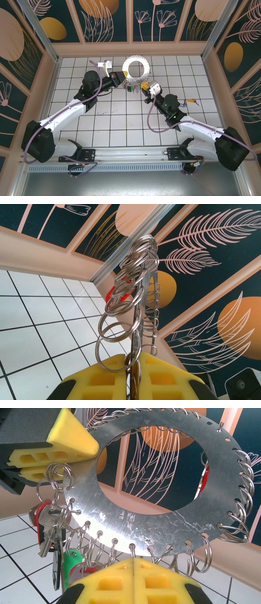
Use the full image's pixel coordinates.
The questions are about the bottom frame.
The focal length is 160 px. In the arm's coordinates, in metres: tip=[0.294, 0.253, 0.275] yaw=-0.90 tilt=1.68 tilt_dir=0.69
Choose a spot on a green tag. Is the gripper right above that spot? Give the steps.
Green tag: at (74, 556)
Going straight down, the gripper lands at: (134, 567)
Offset right in the image: about -0.043 m
Offset up in the image: about 0.029 m
Image right, in the arm's axes = (cos(yaw), sin(yaw)) = (cos(-0.90), sin(-0.90)) = (0.622, -0.783)
Image up, in the arm's axes = (-sin(yaw), cos(yaw)) = (0.783, 0.622)
Move = offset right * image right + offset up * image up = -0.043 * (0.622, -0.783) + 0.029 * (0.783, 0.622) = (-0.004, 0.052) m
Target = tip + move = (0.294, 0.253) + (-0.004, 0.052) = (0.290, 0.305) m
Length of the move = sqrt((-0.004)^2 + 0.052^2) = 0.052 m
Lined up (within 0.02 m)? 0.052 >= 0.02, so no
